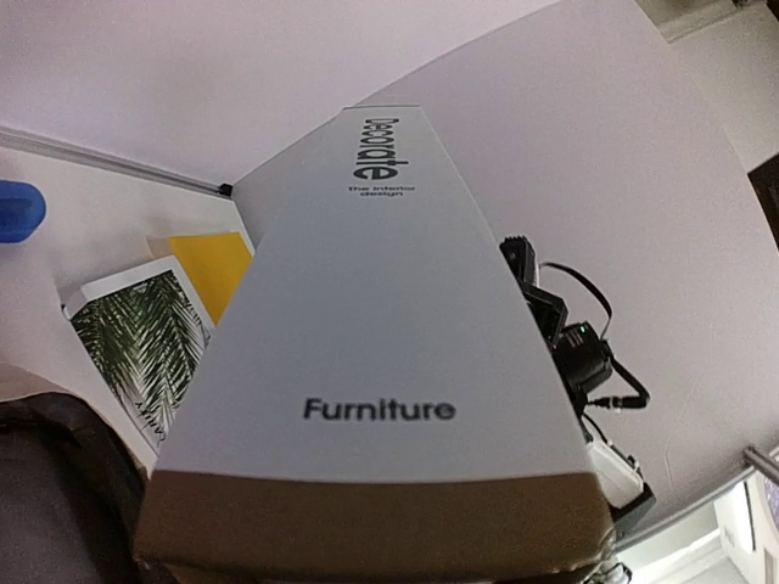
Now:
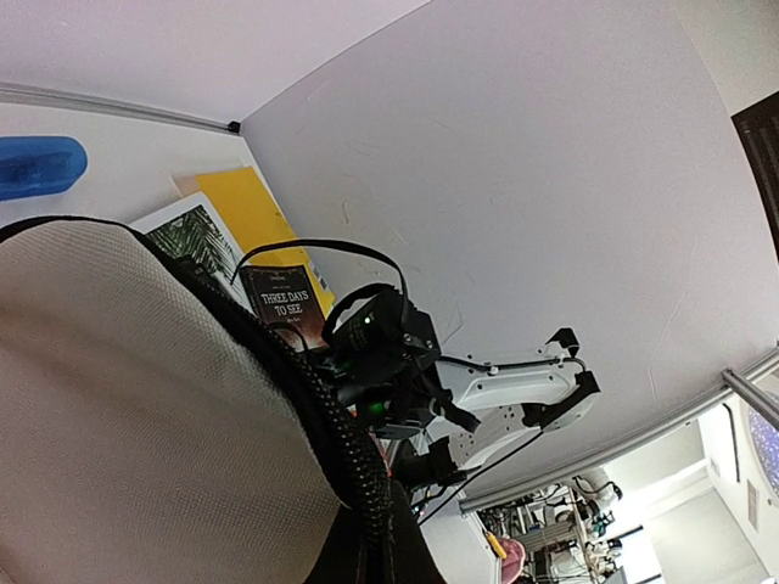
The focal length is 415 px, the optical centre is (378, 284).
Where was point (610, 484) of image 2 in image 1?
[619, 565]
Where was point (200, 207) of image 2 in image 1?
[169, 272]
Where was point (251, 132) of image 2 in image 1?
[243, 194]
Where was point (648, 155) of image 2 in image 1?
[662, 222]
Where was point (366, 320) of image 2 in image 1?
moved
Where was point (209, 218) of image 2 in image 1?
[179, 285]
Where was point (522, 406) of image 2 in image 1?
hidden
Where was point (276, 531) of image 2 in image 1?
out of view
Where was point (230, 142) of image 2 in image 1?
[219, 206]
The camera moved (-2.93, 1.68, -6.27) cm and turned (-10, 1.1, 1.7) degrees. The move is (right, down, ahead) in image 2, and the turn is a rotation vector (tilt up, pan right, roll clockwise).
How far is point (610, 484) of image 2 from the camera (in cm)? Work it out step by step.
Same point in image 1: (619, 565)
Lens distortion: too large to triangulate
Estimated depth ≈ 179.9 cm
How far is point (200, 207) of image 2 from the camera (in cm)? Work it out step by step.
Same point in image 1: (169, 272)
Lens distortion: too large to triangulate
Estimated depth ≈ 52.0 cm
